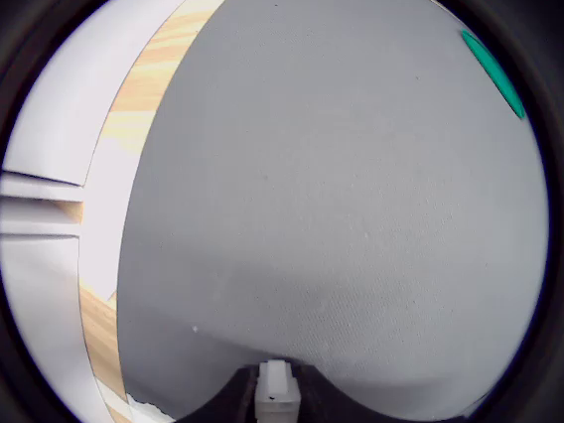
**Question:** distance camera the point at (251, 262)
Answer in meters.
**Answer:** 0.083 metres

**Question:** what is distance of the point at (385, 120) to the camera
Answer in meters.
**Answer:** 0.082 metres

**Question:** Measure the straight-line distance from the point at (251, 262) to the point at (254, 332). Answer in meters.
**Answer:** 0.023 metres

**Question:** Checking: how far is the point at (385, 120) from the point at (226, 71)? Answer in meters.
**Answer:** 0.058 metres

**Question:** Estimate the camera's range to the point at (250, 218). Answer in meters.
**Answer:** 0.083 metres

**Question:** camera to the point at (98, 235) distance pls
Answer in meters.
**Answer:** 0.088 metres

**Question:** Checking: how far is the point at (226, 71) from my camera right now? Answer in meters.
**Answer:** 0.088 metres

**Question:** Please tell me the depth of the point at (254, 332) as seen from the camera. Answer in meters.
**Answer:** 0.081 metres

